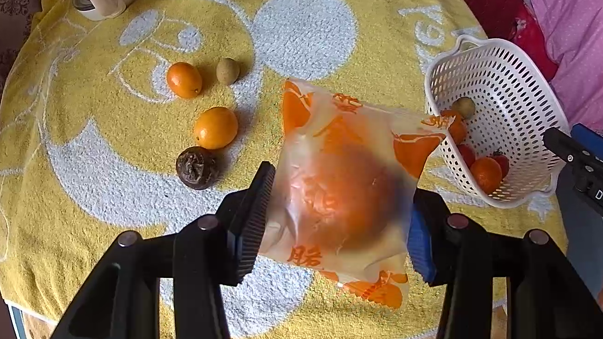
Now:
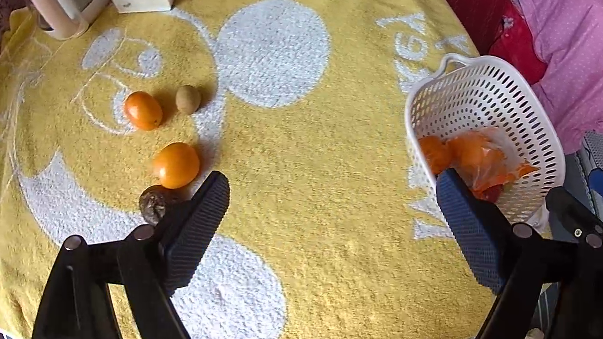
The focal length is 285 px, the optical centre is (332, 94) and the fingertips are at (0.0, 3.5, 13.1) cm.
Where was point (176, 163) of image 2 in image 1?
[216, 125]
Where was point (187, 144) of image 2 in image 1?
[227, 109]
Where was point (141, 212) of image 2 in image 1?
[178, 173]
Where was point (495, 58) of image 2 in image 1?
[505, 41]
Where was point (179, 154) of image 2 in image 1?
[219, 116]
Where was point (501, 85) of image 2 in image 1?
[511, 66]
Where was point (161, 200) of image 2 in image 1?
[200, 158]
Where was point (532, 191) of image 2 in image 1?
[541, 164]
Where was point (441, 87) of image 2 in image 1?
[456, 65]
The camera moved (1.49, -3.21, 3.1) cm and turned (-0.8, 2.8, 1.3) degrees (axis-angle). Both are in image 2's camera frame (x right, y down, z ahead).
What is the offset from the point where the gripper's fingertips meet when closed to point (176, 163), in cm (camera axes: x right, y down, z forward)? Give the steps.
Match in image 1: (216, 125)
Lens distortion: too large to triangulate
Depth ~ 21.0 cm
Right of the camera ~ -13.2 cm
Down from the camera ~ 5.8 cm
Offset = (right, down, depth) - fingertips = (-13.2, 5.8, 21.0) - (0.0, 3.5, 13.1) = (-13.2, 2.3, 7.9) cm
Between the fingers? no
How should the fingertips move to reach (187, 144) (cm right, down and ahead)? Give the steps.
Match in image 1: (227, 109)
Lens distortion: too large to triangulate
Depth ~ 22.9 cm
Right of the camera ~ -13.0 cm
Down from the camera ~ 4.5 cm
Offset = (right, down, depth) - fingertips = (-13.0, 4.5, 22.9) - (0.0, 3.5, 13.1) = (-13.0, 1.0, 9.8) cm
Between the fingers? no
